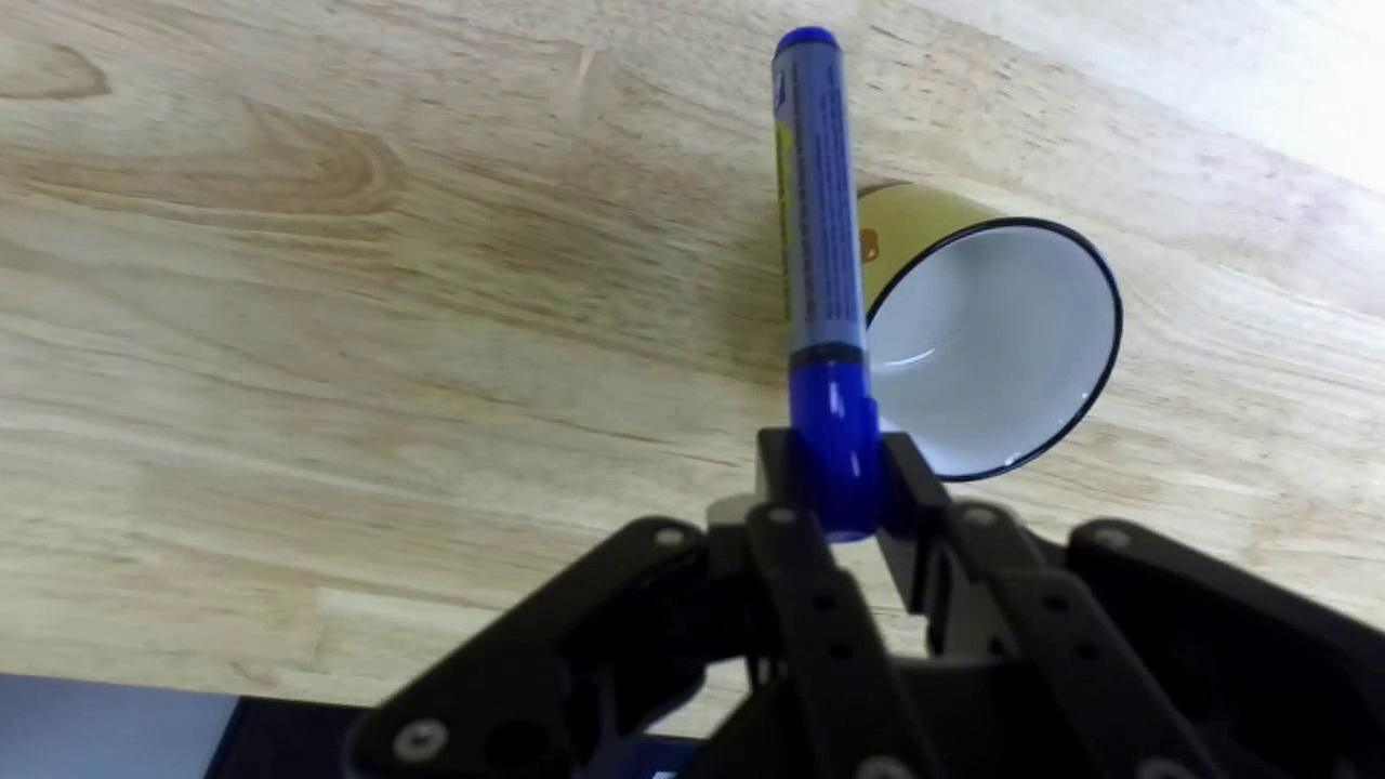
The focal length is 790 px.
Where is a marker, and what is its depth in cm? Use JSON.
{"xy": [834, 418], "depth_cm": 16.5}
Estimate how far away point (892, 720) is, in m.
0.076
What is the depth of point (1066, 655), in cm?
8.9
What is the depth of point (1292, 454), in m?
0.428
